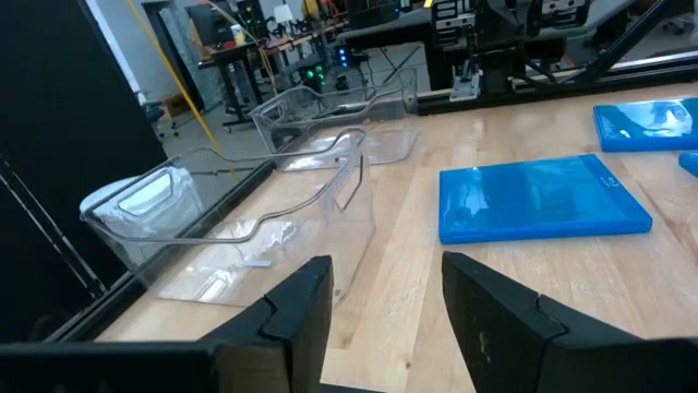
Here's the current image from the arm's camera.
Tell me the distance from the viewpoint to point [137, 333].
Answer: Around 33.3cm.
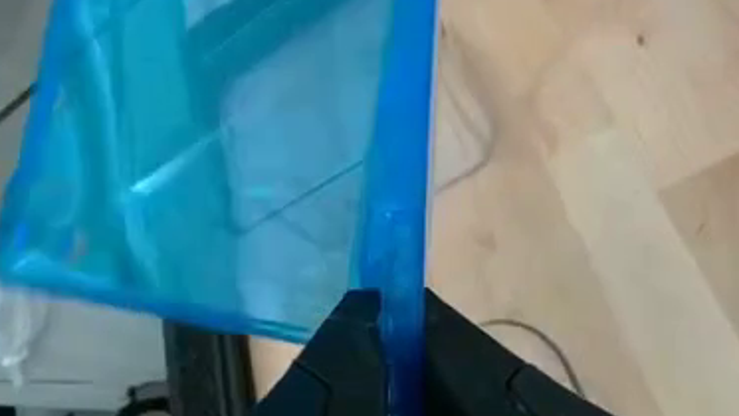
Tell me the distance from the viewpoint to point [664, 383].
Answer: Around 33.2cm.
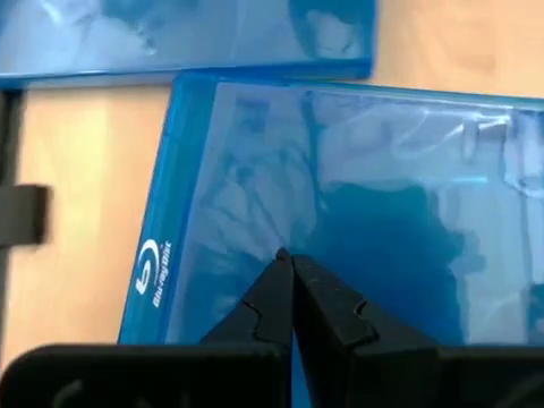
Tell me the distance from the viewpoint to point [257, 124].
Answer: Around 12.9cm.
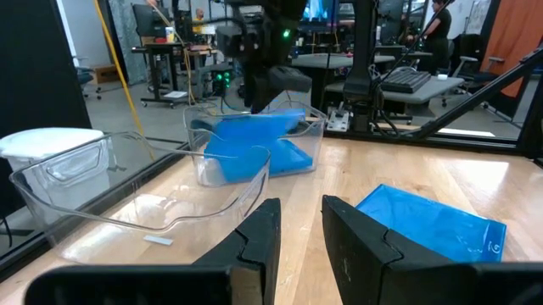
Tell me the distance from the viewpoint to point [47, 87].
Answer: Around 188.3cm.
